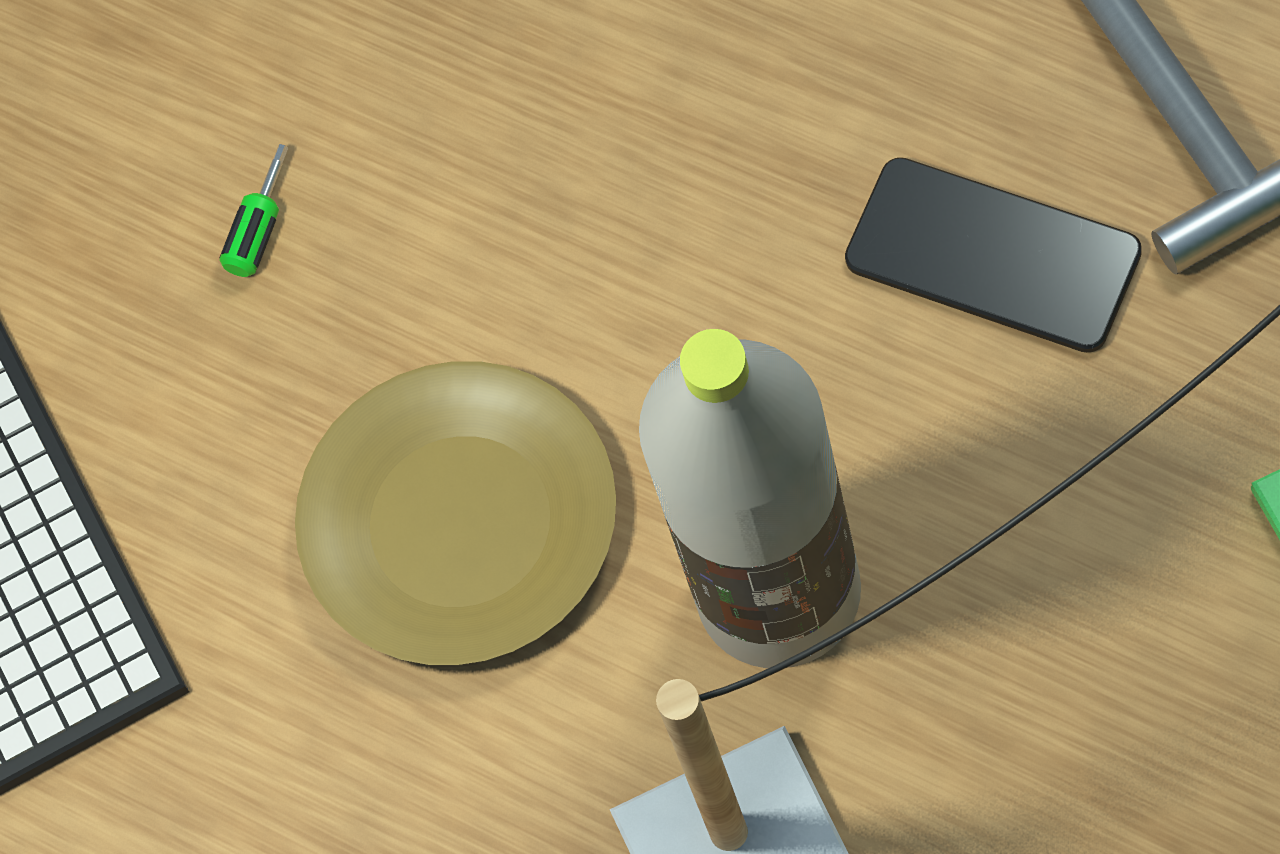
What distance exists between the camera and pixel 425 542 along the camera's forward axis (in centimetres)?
205.5

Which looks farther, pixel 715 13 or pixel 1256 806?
pixel 715 13

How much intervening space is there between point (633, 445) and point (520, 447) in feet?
0.201

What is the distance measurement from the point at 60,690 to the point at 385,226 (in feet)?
1.044

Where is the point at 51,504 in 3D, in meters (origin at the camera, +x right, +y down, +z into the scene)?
(-0.320, 0.042, 2.078)

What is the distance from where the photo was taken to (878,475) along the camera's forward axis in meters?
2.040

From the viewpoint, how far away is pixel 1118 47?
209.9 centimetres

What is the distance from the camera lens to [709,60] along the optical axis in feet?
7.047

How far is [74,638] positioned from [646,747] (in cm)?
31.5

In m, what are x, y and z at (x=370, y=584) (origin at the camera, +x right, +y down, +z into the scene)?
(-0.144, 0.084, 2.045)

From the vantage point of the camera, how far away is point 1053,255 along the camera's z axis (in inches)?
81.36

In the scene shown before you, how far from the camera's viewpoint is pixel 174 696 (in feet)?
6.685

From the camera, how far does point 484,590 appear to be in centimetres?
204.0

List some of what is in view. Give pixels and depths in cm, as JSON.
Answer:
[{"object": "phone", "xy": [994, 254], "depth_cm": 207.1}, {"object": "bottle", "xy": [751, 497], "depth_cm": 178.9}]

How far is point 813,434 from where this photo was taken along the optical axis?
1.796 metres

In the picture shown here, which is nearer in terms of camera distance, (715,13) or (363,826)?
(363,826)

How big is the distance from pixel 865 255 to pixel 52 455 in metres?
0.458

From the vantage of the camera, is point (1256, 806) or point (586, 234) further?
point (586, 234)
